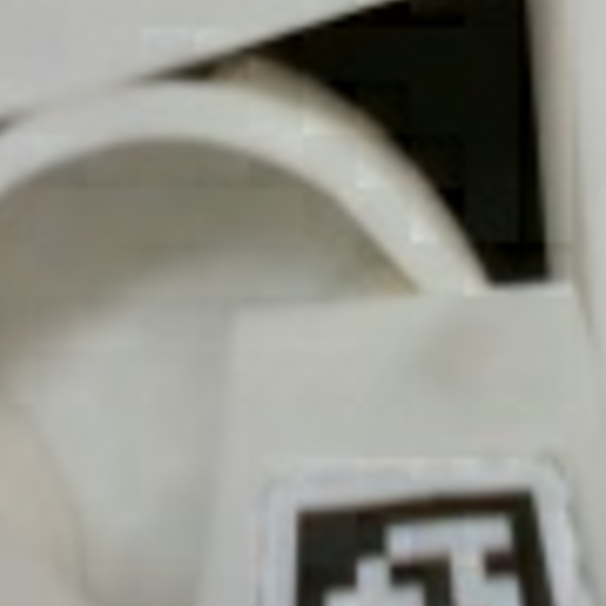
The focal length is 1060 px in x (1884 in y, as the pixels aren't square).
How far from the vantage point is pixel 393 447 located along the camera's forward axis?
9.0 centimetres

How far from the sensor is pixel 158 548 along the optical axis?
5.50 inches

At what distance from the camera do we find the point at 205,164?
13.0 cm

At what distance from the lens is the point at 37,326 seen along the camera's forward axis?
0.445ft

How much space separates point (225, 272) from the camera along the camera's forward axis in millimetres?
134

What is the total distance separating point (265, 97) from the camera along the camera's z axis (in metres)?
0.114

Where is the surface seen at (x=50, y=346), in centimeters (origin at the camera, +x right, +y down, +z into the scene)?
(-3.2, 0.3, 13.6)

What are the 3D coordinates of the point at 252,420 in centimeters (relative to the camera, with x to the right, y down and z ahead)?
(-0.4, 0.6, 9.5)

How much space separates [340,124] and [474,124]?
29 mm

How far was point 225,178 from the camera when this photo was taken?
0.130m

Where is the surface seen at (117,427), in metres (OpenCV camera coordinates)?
(-0.024, 0.009, 0.138)

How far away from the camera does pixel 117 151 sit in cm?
12.8

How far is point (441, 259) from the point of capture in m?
0.110

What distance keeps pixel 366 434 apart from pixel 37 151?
1.70 inches

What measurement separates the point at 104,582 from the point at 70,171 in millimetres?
31
